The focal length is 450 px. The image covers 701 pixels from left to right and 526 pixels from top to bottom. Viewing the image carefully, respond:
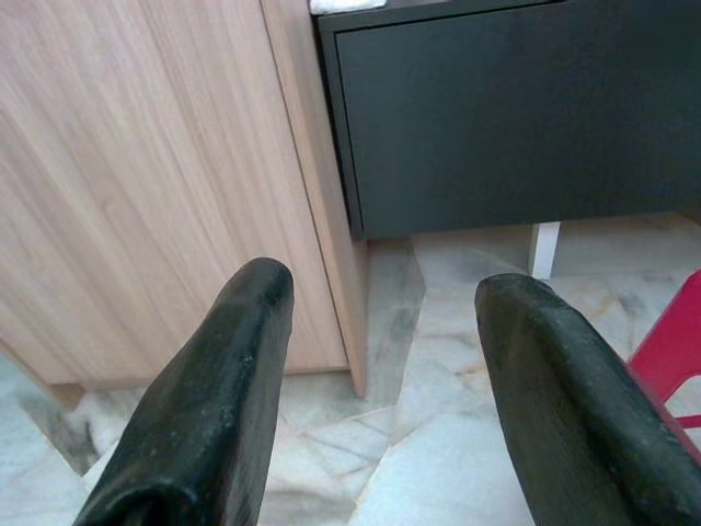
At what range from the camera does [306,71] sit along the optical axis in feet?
1.611

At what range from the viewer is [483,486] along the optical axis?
63.8cm

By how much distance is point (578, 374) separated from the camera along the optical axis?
63 mm

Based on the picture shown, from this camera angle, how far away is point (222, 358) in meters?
0.065

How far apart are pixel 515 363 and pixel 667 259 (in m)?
1.055

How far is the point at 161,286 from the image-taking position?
61.6cm

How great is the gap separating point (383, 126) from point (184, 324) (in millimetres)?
414

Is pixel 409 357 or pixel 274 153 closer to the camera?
pixel 274 153

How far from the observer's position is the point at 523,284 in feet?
0.297

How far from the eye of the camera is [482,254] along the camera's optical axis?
3.369ft

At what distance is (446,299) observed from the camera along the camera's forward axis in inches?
36.63

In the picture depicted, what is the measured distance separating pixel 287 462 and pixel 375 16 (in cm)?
65.4

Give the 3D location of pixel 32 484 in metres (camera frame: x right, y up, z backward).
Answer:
(-0.525, -0.370, -0.729)

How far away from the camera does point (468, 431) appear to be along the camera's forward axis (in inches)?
27.74

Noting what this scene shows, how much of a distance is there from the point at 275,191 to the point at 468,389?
1.594 ft

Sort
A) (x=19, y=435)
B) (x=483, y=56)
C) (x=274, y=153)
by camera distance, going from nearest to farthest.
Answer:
(x=274, y=153), (x=483, y=56), (x=19, y=435)

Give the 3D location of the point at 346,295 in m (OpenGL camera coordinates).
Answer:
(-0.008, -0.050, -0.641)

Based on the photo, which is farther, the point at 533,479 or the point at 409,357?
the point at 409,357

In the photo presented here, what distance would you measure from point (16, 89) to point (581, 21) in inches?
25.08

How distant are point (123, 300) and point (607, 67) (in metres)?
0.734

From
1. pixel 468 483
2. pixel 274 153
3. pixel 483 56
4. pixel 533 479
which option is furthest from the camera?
pixel 468 483

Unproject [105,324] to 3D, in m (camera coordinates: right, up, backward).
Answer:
(-0.374, -0.098, -0.673)
